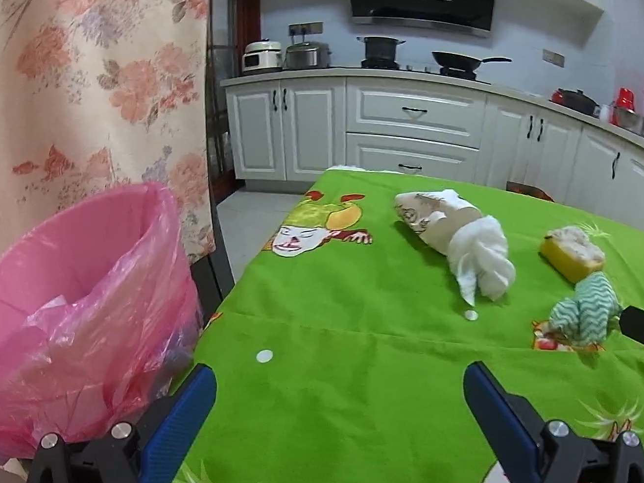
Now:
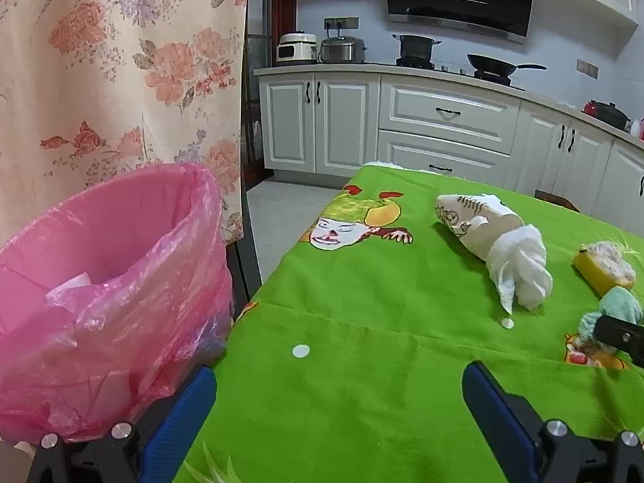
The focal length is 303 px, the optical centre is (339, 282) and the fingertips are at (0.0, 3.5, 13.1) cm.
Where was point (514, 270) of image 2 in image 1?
[474, 261]
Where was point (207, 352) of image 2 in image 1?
[175, 363]
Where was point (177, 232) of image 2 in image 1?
[135, 250]
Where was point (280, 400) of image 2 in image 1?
[245, 405]
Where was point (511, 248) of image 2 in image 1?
[469, 240]
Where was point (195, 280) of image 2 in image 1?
[158, 295]
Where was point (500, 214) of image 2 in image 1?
[457, 207]
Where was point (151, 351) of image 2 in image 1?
[120, 364]
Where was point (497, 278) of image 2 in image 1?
[456, 271]
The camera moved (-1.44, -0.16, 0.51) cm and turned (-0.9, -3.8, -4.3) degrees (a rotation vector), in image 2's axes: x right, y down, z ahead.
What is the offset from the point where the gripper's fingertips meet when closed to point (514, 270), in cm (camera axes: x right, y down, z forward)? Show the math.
Match in image 1: (474, 261)
Lens distortion: too large to triangulate
Depth by eye ~ 19.5 cm
Right of the camera ~ 12.8 cm
Down from the camera ~ -0.9 cm
Offset = (right, down, depth) - fingertips = (12.8, -0.9, 19.5) - (0.0, 3.5, 13.1) = (12.8, -4.4, 6.4) cm
Between the fingers? no
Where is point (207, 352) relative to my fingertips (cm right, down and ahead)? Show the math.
Match in image 1: (175, 363)
Lens distortion: too large to triangulate
Depth by eye ~ 15.7 cm
Right of the camera ~ -7.5 cm
Down from the camera ~ 4.0 cm
Offset = (right, down, depth) - fingertips = (-7.5, 4.0, 15.7) - (0.0, 3.5, 13.1) = (-7.5, 0.5, 2.6) cm
Between the fingers? no
